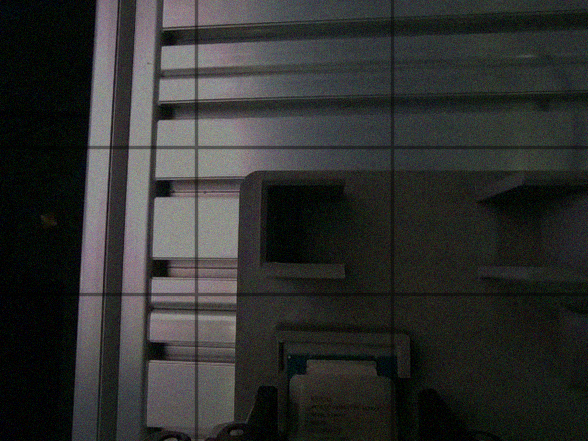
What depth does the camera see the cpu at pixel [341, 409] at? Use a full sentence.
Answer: Measured from the camera, the cpu at pixel [341, 409] is 14.1 cm away.
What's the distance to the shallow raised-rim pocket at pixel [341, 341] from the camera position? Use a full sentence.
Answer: Looking through the camera, the shallow raised-rim pocket at pixel [341, 341] is about 15.1 cm away.
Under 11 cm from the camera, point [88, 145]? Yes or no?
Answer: no
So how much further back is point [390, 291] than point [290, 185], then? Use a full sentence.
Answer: The camera's distance to point [390, 291] is greater than its distance to point [290, 185] by 2.6 cm.
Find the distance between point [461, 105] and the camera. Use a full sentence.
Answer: Point [461, 105] is at a depth of 17.3 cm.
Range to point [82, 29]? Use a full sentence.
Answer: Along the camera's viewing axis, point [82, 29] is 111.9 cm out.
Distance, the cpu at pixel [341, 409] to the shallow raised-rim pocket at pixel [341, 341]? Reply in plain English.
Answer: Straight-line distance, the cpu at pixel [341, 409] to the shallow raised-rim pocket at pixel [341, 341]: 2.6 cm.
